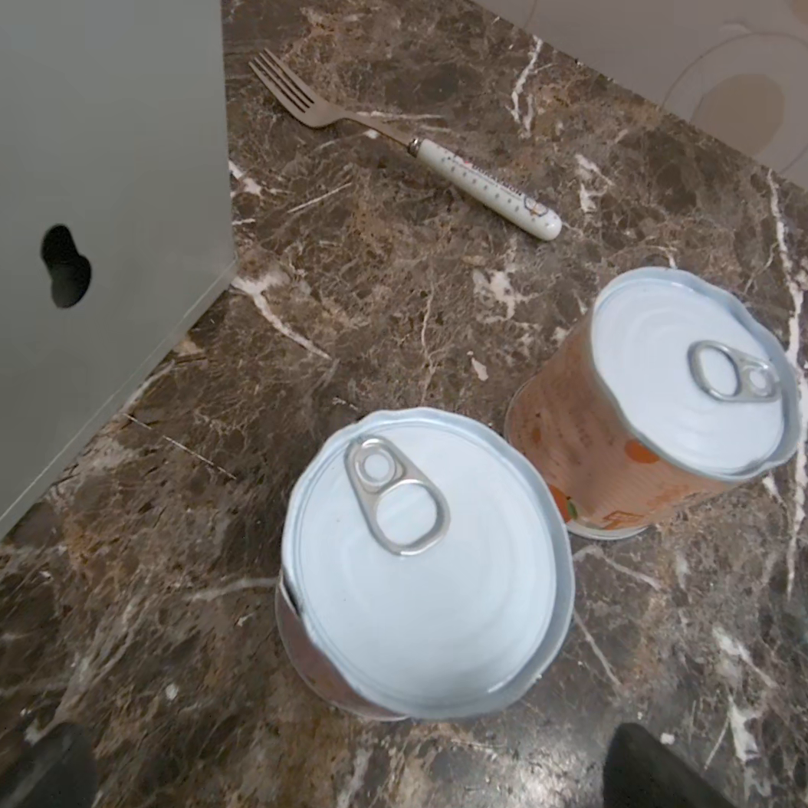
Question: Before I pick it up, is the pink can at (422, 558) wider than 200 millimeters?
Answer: No

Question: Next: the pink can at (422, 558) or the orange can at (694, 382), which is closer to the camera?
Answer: pink can

